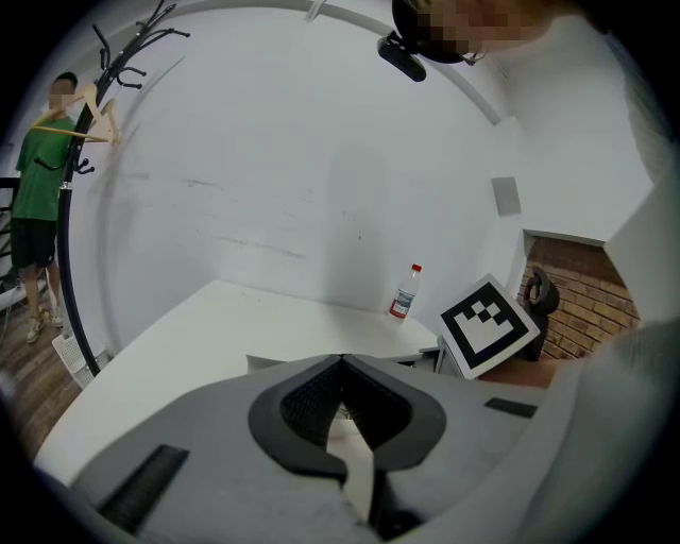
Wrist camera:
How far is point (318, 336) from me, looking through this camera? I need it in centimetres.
The depth is 38 centimetres.
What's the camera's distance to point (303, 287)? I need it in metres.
Approximately 0.55 metres.
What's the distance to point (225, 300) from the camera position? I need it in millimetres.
Its depth is about 375 millimetres.
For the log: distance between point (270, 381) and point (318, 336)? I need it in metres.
Around 0.33 metres, point to point.
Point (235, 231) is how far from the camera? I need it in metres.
Depth: 0.45 metres.
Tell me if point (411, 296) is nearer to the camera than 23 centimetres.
Nope
